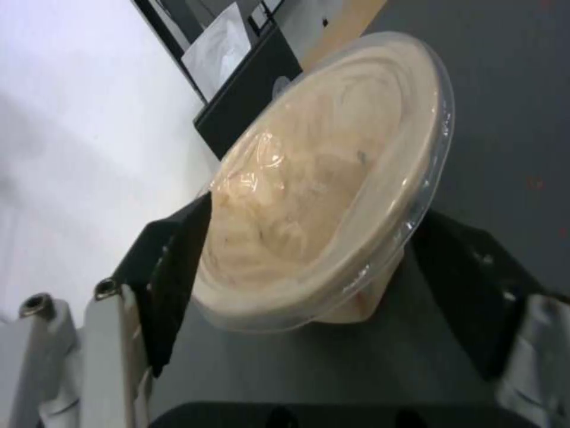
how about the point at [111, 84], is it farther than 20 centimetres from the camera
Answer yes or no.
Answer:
yes
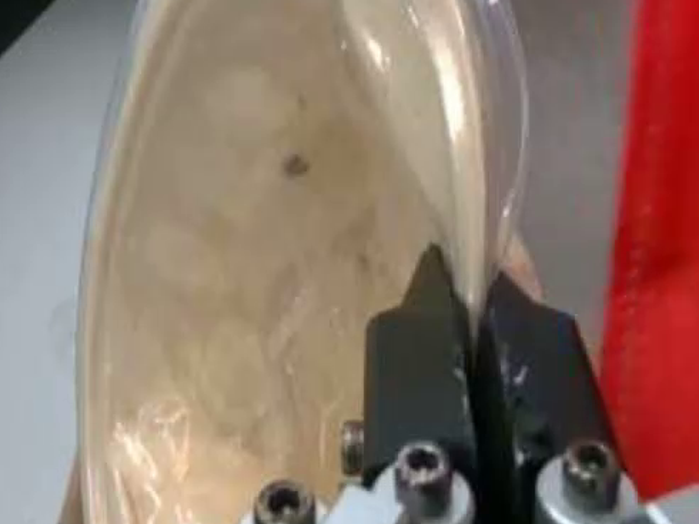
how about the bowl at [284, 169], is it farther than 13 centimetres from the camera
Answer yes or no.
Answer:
yes
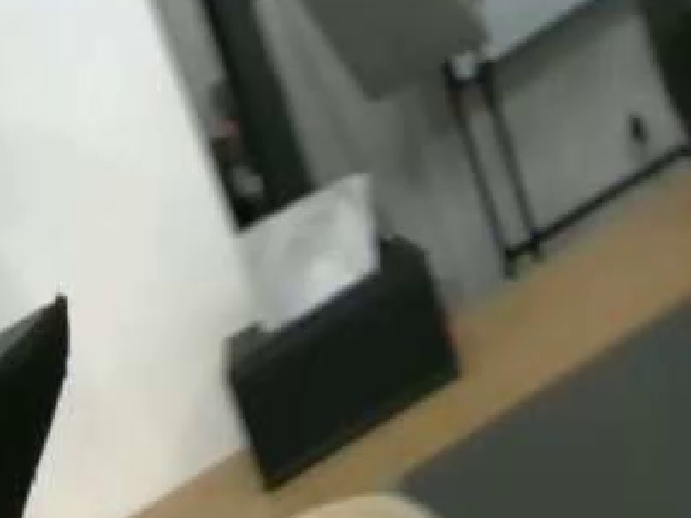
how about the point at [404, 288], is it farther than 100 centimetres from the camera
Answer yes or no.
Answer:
no
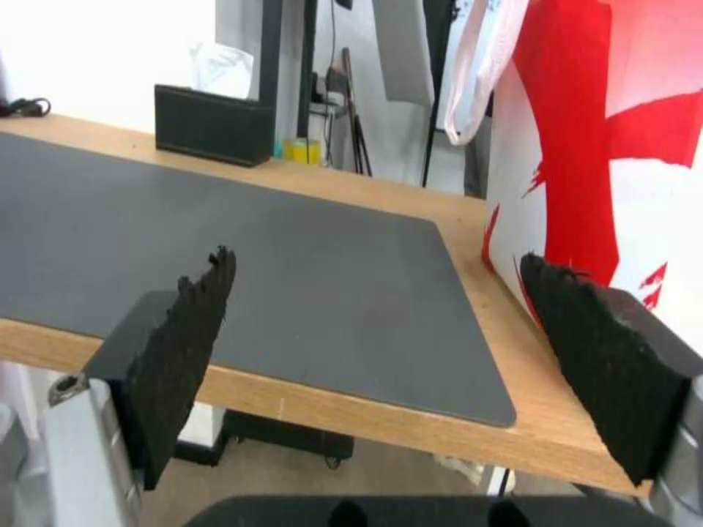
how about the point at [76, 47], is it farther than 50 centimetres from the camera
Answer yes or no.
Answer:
yes
